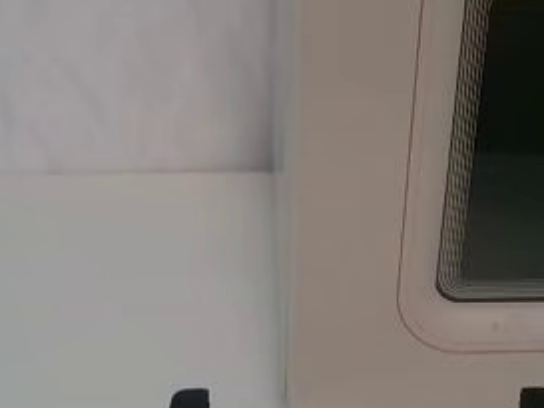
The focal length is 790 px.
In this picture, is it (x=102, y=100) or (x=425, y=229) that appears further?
(x=102, y=100)

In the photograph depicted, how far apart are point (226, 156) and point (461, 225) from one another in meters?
0.318

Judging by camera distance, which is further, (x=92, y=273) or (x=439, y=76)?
(x=92, y=273)

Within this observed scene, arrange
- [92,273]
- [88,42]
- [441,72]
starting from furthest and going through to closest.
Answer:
[88,42]
[92,273]
[441,72]

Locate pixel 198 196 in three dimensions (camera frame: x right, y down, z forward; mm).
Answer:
(-50, -6, 549)

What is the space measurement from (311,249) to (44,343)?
0.193 metres

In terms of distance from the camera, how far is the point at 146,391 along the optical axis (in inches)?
15.24

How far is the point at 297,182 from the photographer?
0.879ft

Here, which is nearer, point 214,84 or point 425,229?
point 425,229

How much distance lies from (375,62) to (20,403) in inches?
9.42

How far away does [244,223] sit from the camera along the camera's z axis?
52.0 cm

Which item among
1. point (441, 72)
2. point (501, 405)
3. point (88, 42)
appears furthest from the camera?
point (88, 42)

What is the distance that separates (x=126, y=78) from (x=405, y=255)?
32.1 cm

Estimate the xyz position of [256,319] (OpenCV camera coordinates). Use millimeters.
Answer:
(-8, 62, 435)

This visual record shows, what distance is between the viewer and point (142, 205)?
537mm

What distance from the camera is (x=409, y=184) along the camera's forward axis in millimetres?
270

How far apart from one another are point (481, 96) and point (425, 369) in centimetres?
11.3

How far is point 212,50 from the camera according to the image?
0.543 meters

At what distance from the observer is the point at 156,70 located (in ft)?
1.796

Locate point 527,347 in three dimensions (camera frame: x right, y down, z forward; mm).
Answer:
(99, 55, 306)

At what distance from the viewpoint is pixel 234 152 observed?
580mm

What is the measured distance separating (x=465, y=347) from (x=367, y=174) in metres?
0.086

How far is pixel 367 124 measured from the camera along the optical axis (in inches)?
10.14
